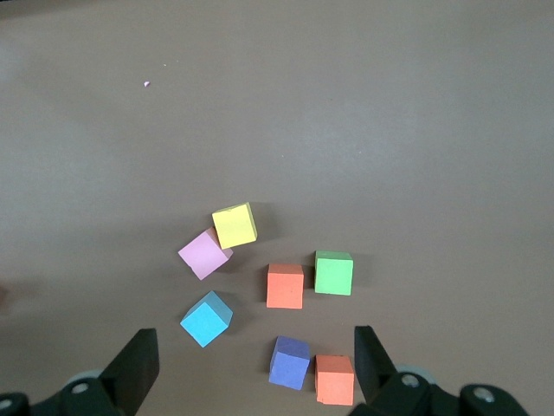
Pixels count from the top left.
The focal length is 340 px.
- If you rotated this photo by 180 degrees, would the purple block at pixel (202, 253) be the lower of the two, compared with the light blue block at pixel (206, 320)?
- Yes
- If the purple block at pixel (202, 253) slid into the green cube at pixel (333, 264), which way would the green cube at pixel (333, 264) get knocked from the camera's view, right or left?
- Right
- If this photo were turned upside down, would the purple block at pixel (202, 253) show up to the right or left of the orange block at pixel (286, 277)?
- Right
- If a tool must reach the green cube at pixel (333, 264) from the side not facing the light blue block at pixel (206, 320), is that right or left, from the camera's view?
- Right
